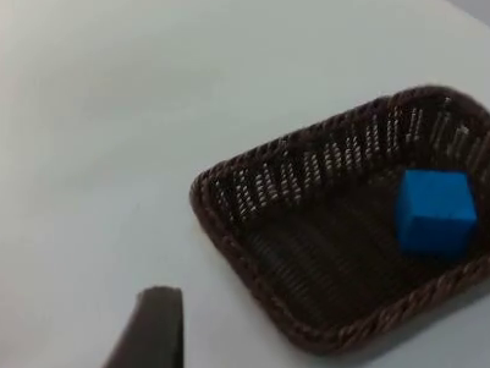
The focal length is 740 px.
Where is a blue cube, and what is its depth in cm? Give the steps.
Pixel: (435, 208)
Endpoints: (432, 255), (439, 172)
Span in pixels = sqrt((439 - 432)^2 + (255 - 172)^2) = 83 px
Physical span: about 7.0 cm
Depth = focal length * physical span / span in pixels = 740 * 7.0 / 83 = 62.4 cm
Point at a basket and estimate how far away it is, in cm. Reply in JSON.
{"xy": [297, 210], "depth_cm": 67.5}
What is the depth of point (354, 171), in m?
0.70
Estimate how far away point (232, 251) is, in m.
0.58
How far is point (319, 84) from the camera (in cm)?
82.6
